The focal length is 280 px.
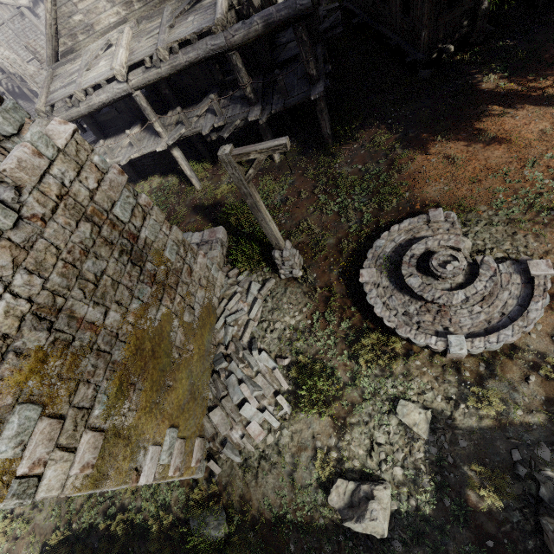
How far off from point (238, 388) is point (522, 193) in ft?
31.9

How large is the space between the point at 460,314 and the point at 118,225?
8.19 meters

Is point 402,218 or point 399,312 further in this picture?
point 402,218

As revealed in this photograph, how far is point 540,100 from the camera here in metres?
9.00

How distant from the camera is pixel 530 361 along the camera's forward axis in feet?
20.1

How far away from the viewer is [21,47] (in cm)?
2788

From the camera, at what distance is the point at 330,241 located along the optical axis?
31.6ft

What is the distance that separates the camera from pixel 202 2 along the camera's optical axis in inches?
388

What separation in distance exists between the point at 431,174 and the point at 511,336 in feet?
18.9

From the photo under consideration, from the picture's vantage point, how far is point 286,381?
7.97m

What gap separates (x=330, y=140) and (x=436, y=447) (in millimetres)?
11075

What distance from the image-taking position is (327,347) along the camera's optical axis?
314 inches

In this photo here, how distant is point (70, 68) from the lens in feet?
38.8

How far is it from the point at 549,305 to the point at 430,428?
4.00 m

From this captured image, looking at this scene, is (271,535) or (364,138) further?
(364,138)

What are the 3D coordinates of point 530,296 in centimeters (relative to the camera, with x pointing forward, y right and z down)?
(640, 585, 45)

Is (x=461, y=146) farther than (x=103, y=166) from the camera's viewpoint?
Yes

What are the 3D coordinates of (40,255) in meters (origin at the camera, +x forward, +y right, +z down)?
(4.54, -3.88, -0.35)

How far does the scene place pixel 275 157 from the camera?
41.3ft

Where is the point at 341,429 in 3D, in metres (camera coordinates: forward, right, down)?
(6.89, 1.61, 3.80)

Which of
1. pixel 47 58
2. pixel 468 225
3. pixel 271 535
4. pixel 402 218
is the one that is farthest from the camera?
pixel 47 58

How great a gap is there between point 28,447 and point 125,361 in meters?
1.94

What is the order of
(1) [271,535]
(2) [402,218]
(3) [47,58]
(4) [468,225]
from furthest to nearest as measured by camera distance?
(3) [47,58], (2) [402,218], (4) [468,225], (1) [271,535]
